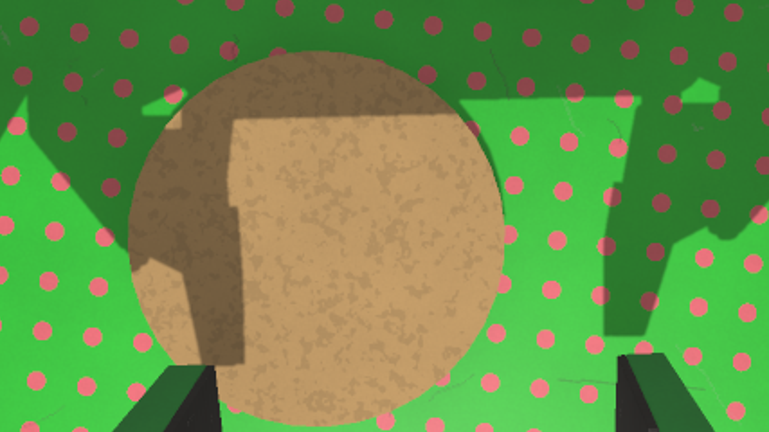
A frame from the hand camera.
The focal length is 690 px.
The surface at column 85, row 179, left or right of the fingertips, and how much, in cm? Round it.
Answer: left: 8 centimeters
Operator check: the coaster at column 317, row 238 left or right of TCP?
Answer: left
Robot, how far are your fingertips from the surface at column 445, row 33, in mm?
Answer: ~82 millimeters
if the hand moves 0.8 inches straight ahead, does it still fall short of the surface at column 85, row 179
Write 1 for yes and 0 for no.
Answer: 1
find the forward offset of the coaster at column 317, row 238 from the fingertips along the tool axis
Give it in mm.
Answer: ~25 millimeters
